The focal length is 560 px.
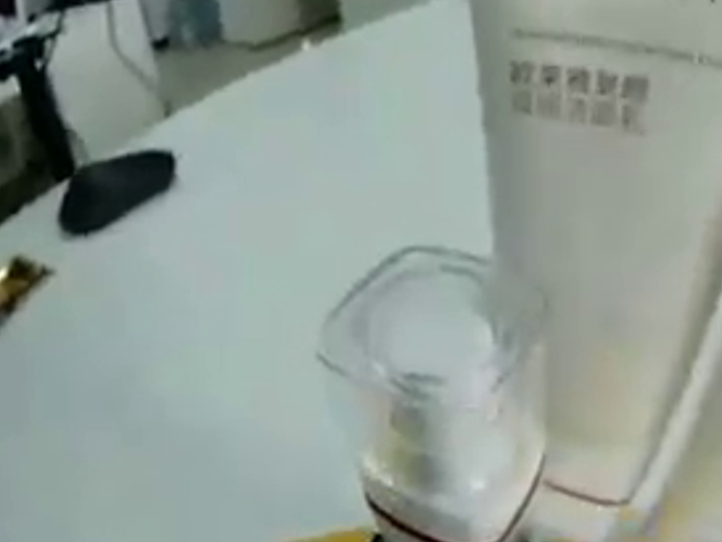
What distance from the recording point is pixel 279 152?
420mm

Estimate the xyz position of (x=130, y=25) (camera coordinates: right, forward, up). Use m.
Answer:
(-0.838, 1.721, 0.849)

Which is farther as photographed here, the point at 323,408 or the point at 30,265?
the point at 30,265

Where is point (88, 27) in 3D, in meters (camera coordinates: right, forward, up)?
(-0.969, 1.639, 0.821)

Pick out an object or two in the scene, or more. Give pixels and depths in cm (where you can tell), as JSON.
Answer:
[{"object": "white tube marked REVITALIFT", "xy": [641, 125], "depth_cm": 7.5}, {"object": "white table", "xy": [186, 416], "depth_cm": 23.1}, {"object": "clear cap", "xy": [435, 411]}]

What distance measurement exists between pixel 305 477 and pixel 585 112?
0.547ft

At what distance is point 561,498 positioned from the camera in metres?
0.142

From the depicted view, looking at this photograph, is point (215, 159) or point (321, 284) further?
point (215, 159)

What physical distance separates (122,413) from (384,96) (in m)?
0.347

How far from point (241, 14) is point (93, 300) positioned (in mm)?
3340

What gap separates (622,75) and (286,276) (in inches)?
9.35

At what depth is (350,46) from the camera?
2.067 feet

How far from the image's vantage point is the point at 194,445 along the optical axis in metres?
0.218

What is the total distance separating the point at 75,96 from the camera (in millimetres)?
1693

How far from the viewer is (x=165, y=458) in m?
0.215

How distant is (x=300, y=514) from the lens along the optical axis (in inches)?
7.35

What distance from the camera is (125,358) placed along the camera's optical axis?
10.51 inches

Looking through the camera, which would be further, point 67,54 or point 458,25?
point 67,54
